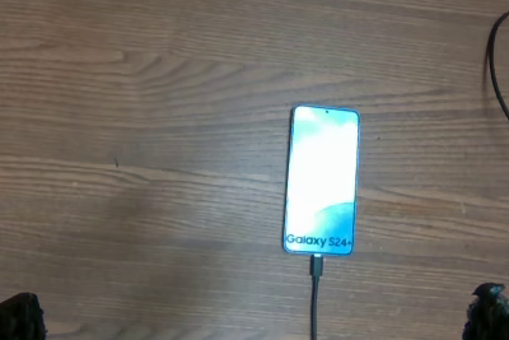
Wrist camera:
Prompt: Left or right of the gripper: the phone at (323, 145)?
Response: Measured against the claw, the phone at (323, 145) lies right.

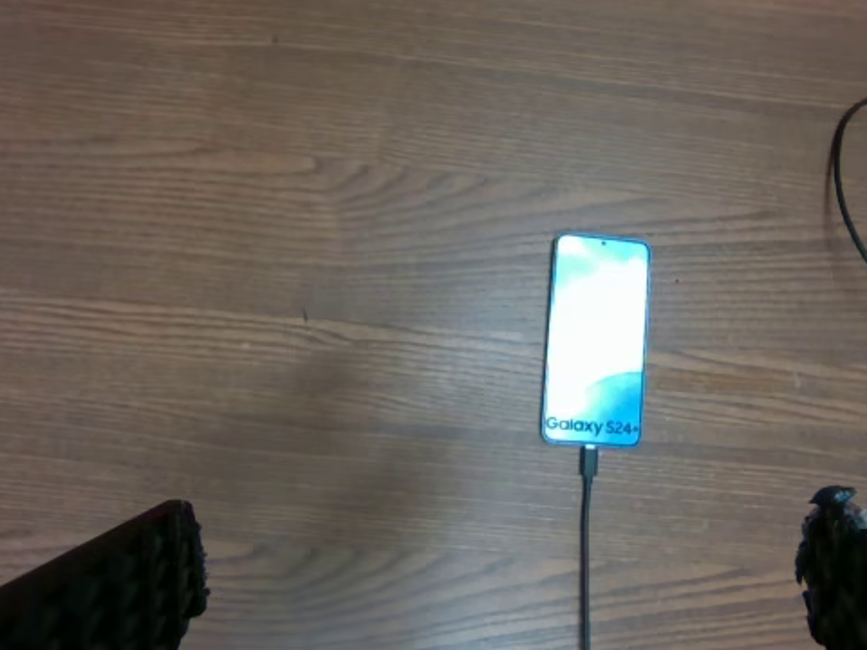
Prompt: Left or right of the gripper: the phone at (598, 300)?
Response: Measured against the claw, the phone at (598, 300) lies right.

